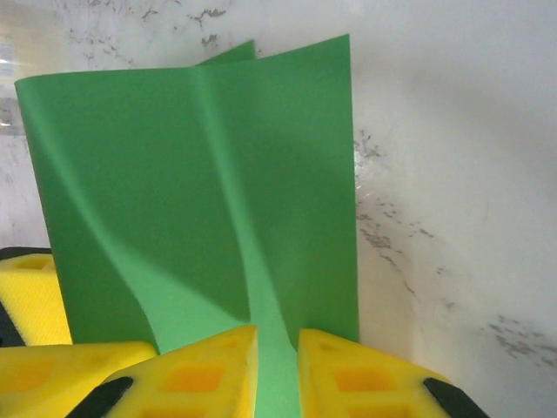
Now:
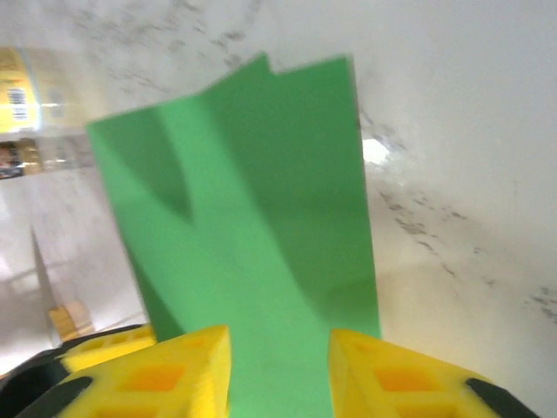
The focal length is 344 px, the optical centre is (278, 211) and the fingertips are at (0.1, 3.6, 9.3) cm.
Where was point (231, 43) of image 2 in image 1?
[209, 21]
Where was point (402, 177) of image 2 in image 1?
[372, 186]
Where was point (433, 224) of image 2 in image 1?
[399, 239]
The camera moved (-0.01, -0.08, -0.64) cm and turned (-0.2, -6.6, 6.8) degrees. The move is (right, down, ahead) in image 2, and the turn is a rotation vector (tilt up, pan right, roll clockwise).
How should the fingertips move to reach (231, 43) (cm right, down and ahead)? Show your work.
Match in image 1: (209, 21)
Lens distortion: small
Without the rotation = (209, 21) rotated by (0.2, 6.6, -6.8) degrees = (228, 30)
Parallax in y = 30 - 43 = -13 px
Pixels from centre = 30 - 211 = -181 px
Depth = (focal length * move down - pixels from centre * move ahead) / parallax = (344 * (-0.08) - (-181) * (-0.64)) / (-13) = (-27.52 - 115.84) / (-13) = -143.36 / (-13) = 11.0 cm
Right of the camera = (x - centre x) * depth / focal length = (231 - 278) * 11.0 / 344 = -1.5 cm
Down from the camera = (y - centre y) * depth / focal length = (43 - 211) * 11.0 / 344 = -5.4 cm
From the fingertips = (right, down, depth) - fingertips = (-1.5, -5.4, 11.0) - (0.1, 3.6, 9.3) = (-1.6, -9.0, 1.7) cm
If I closed now, would that point be between the fingertips? no
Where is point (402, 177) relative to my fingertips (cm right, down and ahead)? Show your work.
Match in image 1: (372, 186)
Lens distortion: small
Without the rotation = (372, 186) rotated by (0.2, 6.6, -6.8) degrees = (412, 170)
Parallax in x = 412 - 402 = 10 px
Pixels from centre = 412 - 278 = 134 px
Depth = (focal length * move right - pixels from centre * move ahead) / parallax = (344 * (-0.01) - 134 * (-0.64)) / 10 = (-3.44 - (-85.76)) / 10 = 82.32 / 10 = 8.2 cm
Right of the camera = (x - centre x) * depth / focal length = (402 - 278) * 8.2 / 344 = 3.0 cm
Down from the camera = (y - centre y) * depth / focal length = (177 - 211) * 8.2 / 344 = -0.8 cm
From the fingertips = (right, down, depth) - fingertips = (3.0, -0.8, 8.2) - (0.1, 3.6, 9.3) = (2.9, -4.4, -1.1) cm
If I closed now, would that point be between the fingertips? no
